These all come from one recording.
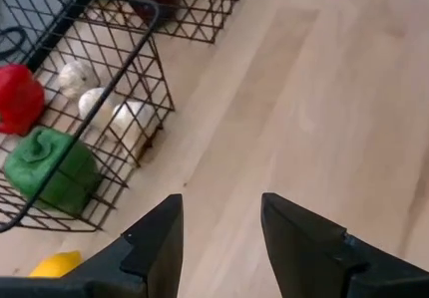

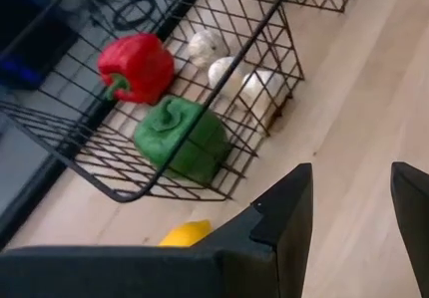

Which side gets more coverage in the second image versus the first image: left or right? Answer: left
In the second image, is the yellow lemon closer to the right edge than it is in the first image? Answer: yes
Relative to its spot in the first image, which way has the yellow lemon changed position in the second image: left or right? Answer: right
